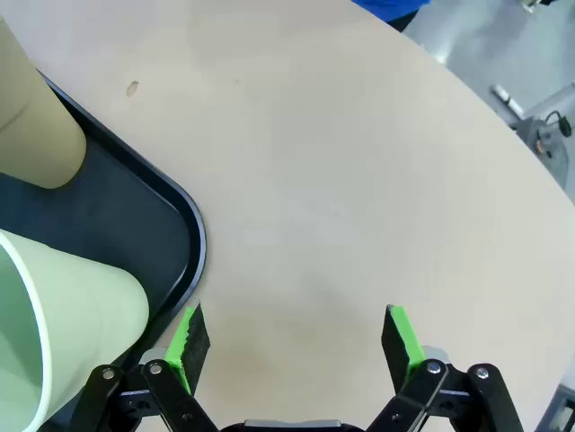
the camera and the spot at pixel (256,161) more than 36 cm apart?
nope
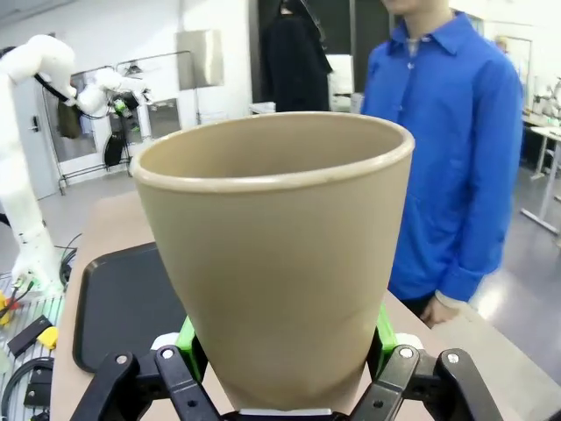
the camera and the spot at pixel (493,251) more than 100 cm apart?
nope
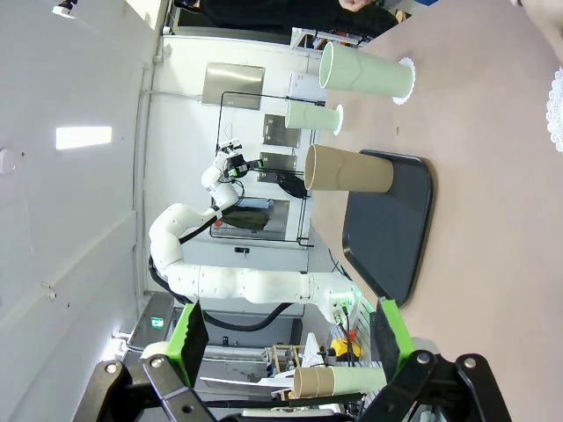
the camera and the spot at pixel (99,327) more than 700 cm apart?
nope
